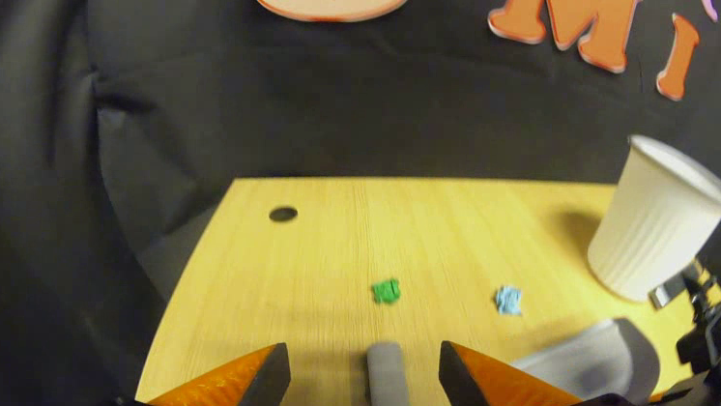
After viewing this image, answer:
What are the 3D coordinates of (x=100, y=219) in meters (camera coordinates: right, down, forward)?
(-0.512, 0.030, 0.446)

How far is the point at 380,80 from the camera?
1.721ft

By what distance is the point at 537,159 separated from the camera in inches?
25.42

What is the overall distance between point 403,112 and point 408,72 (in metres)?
0.091

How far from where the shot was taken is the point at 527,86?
523 mm

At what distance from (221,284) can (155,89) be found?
0.419 m

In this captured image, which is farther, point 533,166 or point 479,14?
point 533,166

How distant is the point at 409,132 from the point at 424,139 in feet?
0.123

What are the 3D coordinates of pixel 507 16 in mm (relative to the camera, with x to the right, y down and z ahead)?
(265, -390, 420)

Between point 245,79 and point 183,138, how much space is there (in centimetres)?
18.4

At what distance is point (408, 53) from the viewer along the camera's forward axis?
1.600 ft

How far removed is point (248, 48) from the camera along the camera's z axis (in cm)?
46.8

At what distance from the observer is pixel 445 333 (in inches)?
14.50

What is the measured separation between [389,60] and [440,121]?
0.171 meters

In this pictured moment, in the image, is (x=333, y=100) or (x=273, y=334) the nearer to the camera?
(x=273, y=334)

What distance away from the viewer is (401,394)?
0.823 ft

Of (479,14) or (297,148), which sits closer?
(479,14)

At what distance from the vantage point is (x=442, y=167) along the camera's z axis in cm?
65.8

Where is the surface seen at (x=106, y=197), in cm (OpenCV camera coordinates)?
(-50.6, -1.9, 46.4)

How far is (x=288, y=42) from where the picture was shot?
466mm

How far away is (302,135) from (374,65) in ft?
0.693
